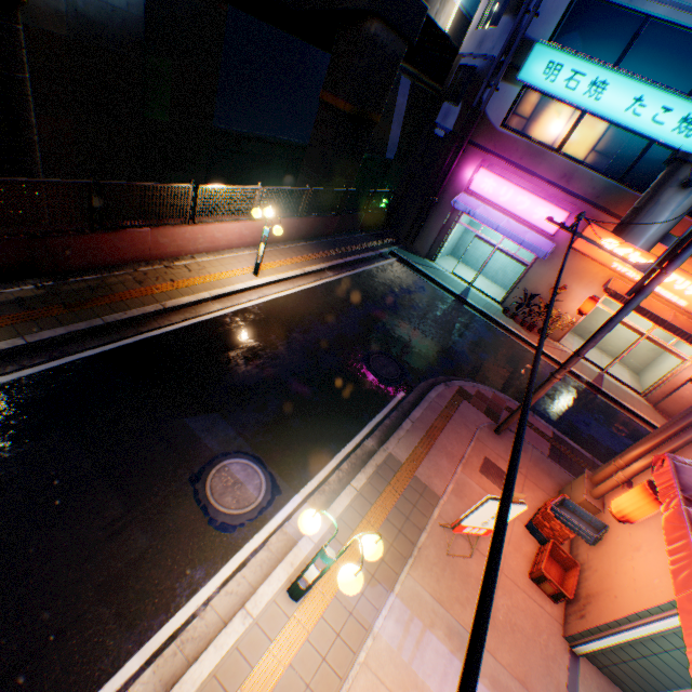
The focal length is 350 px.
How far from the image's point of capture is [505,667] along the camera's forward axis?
5551 mm

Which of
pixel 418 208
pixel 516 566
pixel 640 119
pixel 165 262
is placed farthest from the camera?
pixel 418 208

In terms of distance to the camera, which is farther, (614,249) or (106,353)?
(614,249)

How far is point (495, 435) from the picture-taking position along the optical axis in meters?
9.94

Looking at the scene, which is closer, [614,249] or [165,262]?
[165,262]

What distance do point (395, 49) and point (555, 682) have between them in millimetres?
20070

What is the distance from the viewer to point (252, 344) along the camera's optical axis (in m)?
9.27

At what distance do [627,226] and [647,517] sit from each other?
5.55 metres

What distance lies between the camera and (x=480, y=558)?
269 inches

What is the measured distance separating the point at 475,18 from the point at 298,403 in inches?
802

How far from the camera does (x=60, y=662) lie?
13.2 ft

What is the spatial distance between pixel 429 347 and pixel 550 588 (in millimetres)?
7628

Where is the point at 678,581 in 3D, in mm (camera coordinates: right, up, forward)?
(3786, -2678, 3939)

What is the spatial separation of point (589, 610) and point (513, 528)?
179 centimetres

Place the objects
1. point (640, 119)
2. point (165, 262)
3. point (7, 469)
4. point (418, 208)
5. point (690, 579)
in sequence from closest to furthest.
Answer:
point (690, 579) < point (7, 469) < point (165, 262) < point (640, 119) < point (418, 208)

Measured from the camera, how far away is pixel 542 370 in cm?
1482

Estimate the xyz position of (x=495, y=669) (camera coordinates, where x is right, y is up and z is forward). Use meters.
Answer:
(2.37, -5.13, 5.48)

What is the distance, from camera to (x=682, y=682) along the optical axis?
5.33 meters

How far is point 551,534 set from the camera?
7.42m

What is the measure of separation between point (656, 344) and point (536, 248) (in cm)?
668

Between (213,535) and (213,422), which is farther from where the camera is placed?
(213,422)

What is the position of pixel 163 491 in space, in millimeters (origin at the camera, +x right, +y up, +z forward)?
(-3052, -2436, 5797)

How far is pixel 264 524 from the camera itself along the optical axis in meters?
6.00
